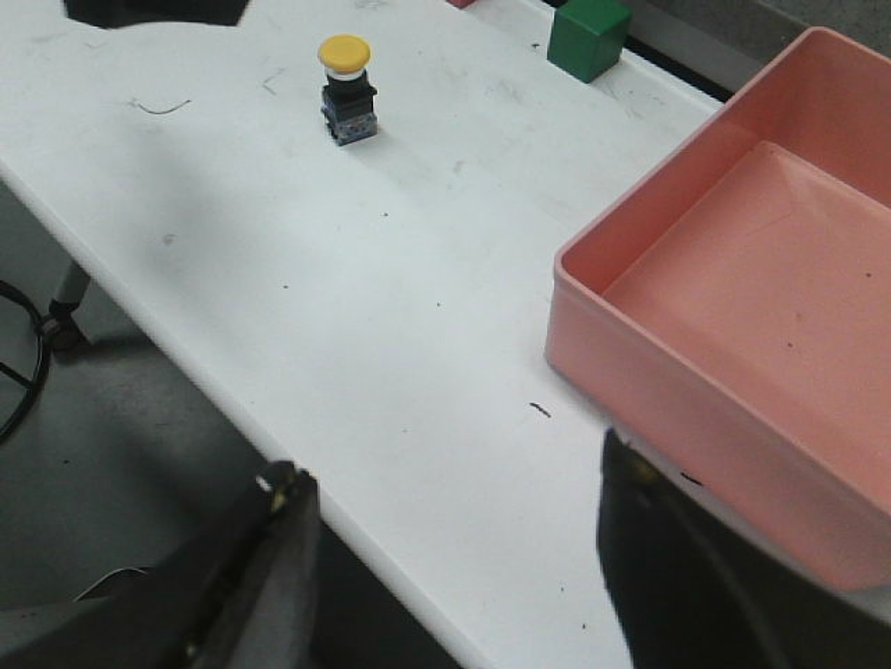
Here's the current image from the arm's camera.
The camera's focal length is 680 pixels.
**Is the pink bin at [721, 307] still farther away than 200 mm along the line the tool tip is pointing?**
yes

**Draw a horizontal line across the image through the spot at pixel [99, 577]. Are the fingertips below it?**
no

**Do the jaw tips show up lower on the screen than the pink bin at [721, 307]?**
yes

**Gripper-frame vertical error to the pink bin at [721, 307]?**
90 mm down

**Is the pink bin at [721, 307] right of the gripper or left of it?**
right

